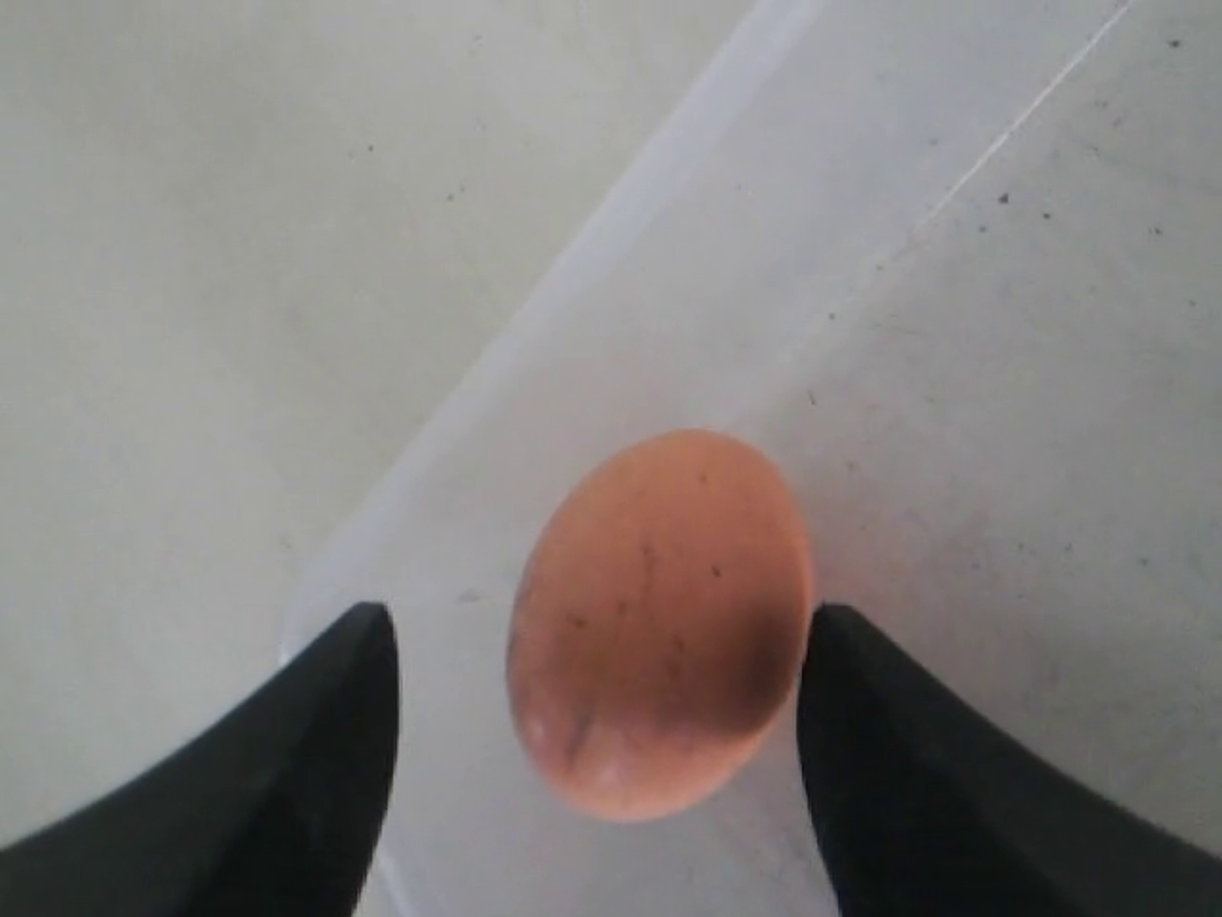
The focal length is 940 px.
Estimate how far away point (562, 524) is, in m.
0.132
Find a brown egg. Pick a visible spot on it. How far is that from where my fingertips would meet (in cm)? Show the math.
Where the fingertips would meet: pixel (602, 668), depth ≈ 12.0 cm
Brown egg: pixel (663, 606), depth ≈ 11.8 cm
Forward = object depth - fingertip depth = 11.8 - 12.0 = -0.2 cm
Right of the fingertips ≈ 0.8 cm
Down from the fingertips ≈ -0.8 cm
Distance = sqrt(forward^2 + right^2 + down^2) = sqrt((-0.2)^2 + 0.8^2 + (-0.8)^2) = 1.1 cm
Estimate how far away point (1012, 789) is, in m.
0.078
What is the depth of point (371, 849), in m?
0.108
